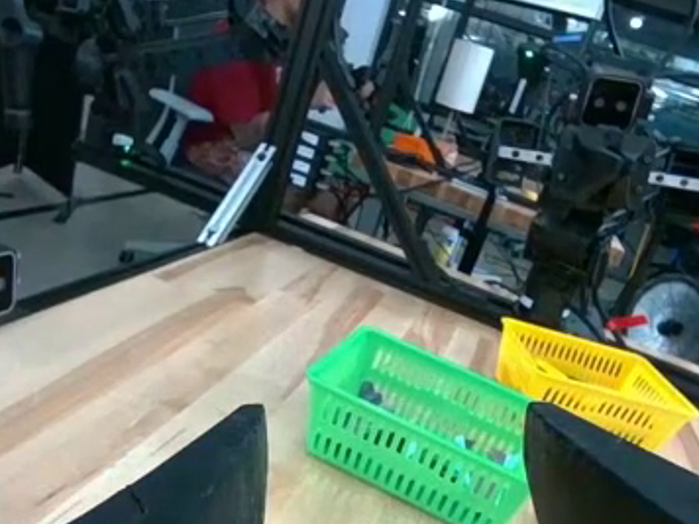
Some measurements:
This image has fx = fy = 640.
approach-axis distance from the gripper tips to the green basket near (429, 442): 223 millimetres
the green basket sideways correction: 33 millimetres to the right
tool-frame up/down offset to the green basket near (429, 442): 129 millimetres down
